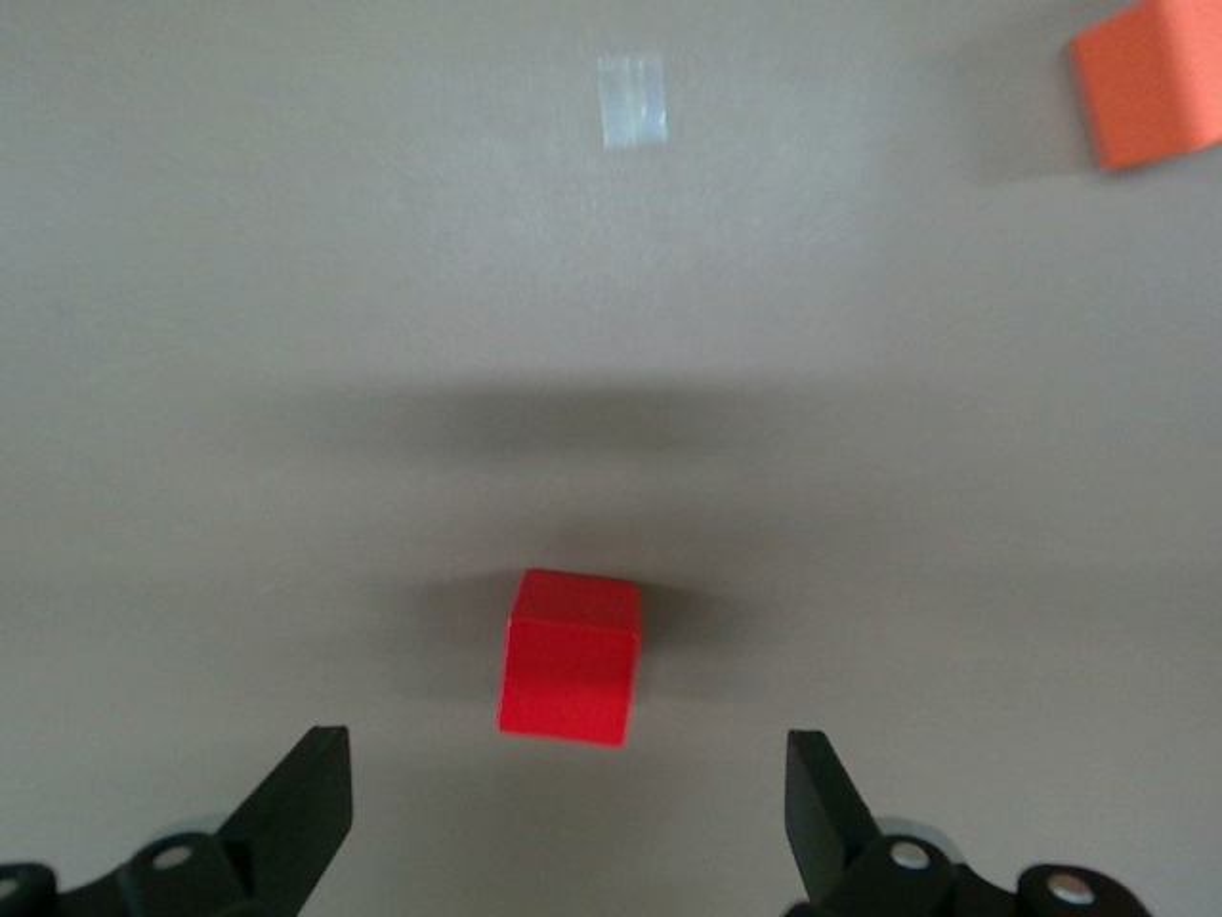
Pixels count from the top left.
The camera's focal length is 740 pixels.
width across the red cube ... 5.0 centimetres.
